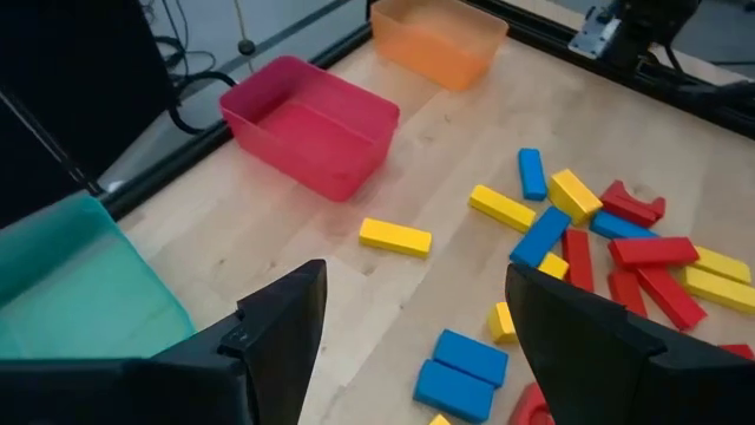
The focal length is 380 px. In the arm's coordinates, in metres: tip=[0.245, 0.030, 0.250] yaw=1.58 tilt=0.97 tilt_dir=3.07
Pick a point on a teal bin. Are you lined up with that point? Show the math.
Teal bin: at (90, 307)
Where the gripper would land if lowered vertically: (357, 418)
Offset right in the image ≈ -0.252 m
Offset up in the image ≈ 0.087 m
Image right, in the arm's axes = (cos(yaw), sin(yaw)) = (cos(1.58), sin(1.58)) = (-0.009, 1.000)
Image up, in the arm's axes = (-sin(yaw), cos(yaw)) = (-1.000, -0.009)
Move = offset right × image right + offset up × image up = -0.252 × (-0.009, 1.000) + 0.087 × (-1.000, -0.009) = (-0.085, -0.253) m
Goal = tip + move = (0.245, 0.030) + (-0.085, -0.253) = (0.160, -0.223) m
Length of the move = √((-0.085)² + (-0.253)²) = 0.267 m
Lined up (within 0.02 m)? 0.267 ≥ 0.02, so no
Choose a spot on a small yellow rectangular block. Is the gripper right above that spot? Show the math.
Small yellow rectangular block: at (383, 235)
Where the gripper would land if lowered vertically: (357, 418)
Offset right in the image ≈ 0.021 m
Offset up in the image ≈ 0.173 m
Image right, in the arm's axes = (cos(yaw), sin(yaw)) = (cos(1.58), sin(1.58)) = (-0.009, 1.000)
Image up, in the arm's axes = (-sin(yaw), cos(yaw)) = (-1.000, -0.009)
Move = offset right × image right + offset up × image up = 0.021 × (-0.009, 1.000) + 0.173 × (-1.000, -0.009) = (-0.173, 0.019) m
Goal = tip + move = (0.245, 0.030) + (-0.173, 0.019) = (0.072, 0.049) m
Length of the move = √((-0.173)² + 0.019²) = 0.174 m
Lined up (within 0.02 m)? 0.174 ≥ 0.02, so no
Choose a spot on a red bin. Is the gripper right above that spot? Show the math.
Red bin: at (308, 122)
Where the gripper would land if lowered vertically: (357, 418)
Offset right in the image ≈ -0.079 m
Offset up in the image ≈ 0.354 m
Image right, in the arm's axes = (cos(yaw), sin(yaw)) = (cos(1.58), sin(1.58)) = (-0.009, 1.000)
Image up, in the arm's axes = (-sin(yaw), cos(yaw)) = (-1.000, -0.009)
Move = offset right × image right + offset up × image up = -0.079 × (-0.009, 1.000) + 0.354 × (-1.000, -0.009) = (-0.353, -0.082) m
Goal = tip + move = (0.245, 0.030) + (-0.353, -0.082) = (-0.108, -0.052) m
Length of the move = √((-0.353)² + (-0.082)²) = 0.362 m
Lined up (within 0.02 m)? 0.362 ≥ 0.02, so no
